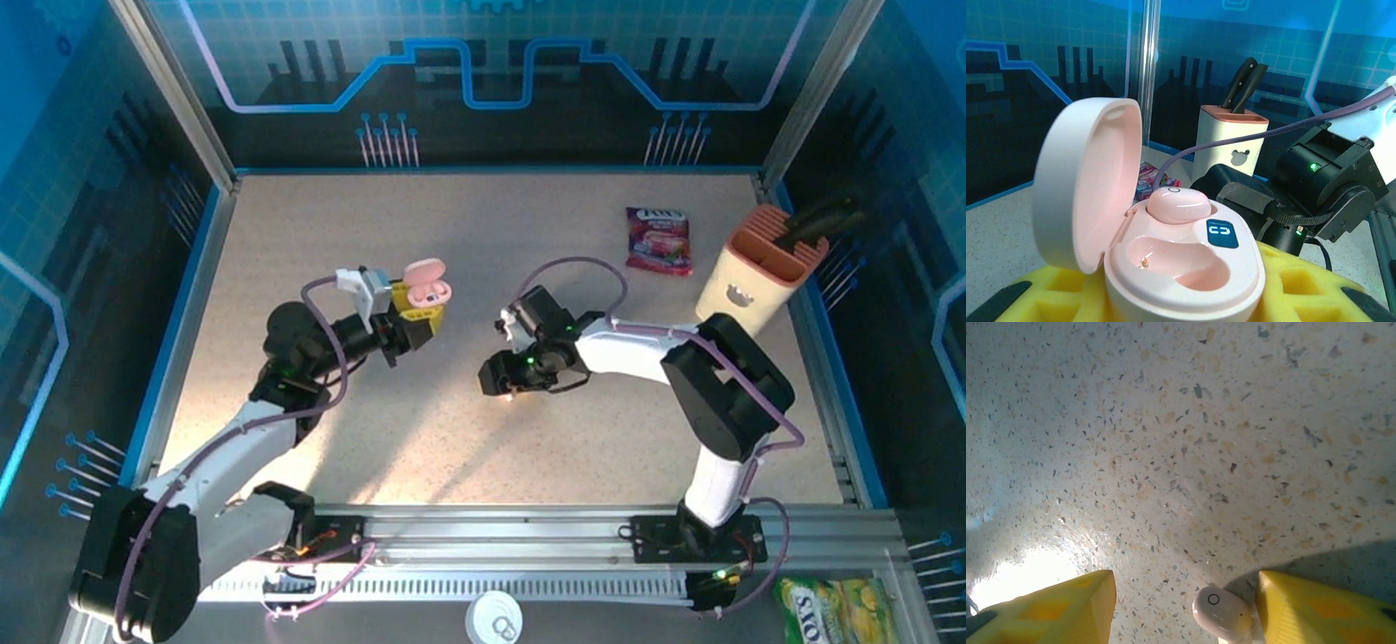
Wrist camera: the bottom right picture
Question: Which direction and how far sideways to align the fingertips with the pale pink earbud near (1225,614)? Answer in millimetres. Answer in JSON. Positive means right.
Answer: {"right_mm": 13}

